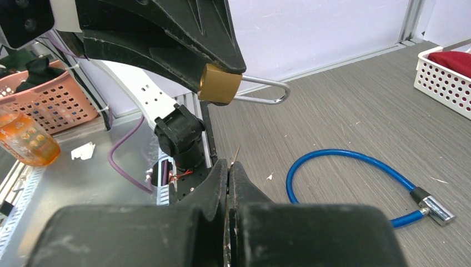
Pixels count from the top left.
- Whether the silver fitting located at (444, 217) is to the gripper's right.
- yep
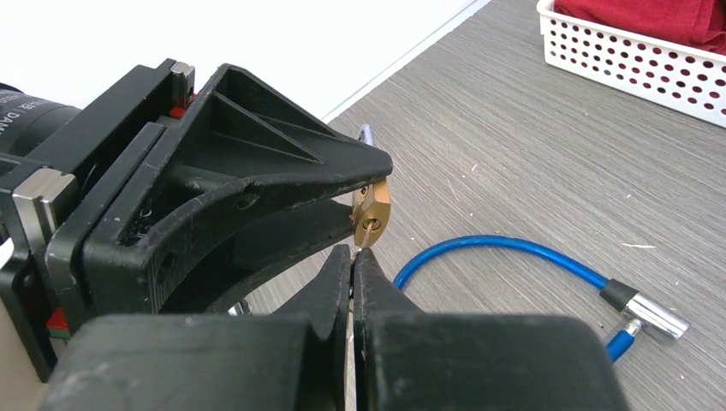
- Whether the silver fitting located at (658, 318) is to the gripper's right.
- yep
